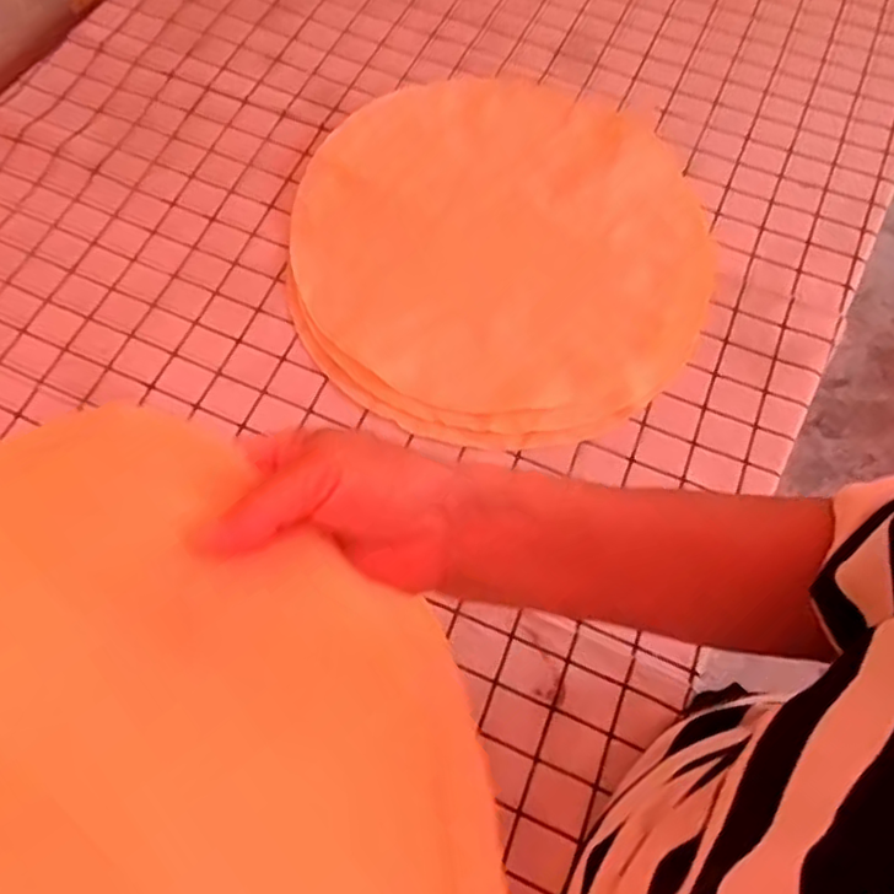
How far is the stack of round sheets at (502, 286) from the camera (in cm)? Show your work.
Endpoints: (287, 264), (716, 264)
Real size ~ 37.3 cm
Apparent size = 716 - 287 = 429 px
Focal length ~ 770 px
Depth = focal length * real size / apparent size = 770 * 37.3 / 429 = 66.9 cm
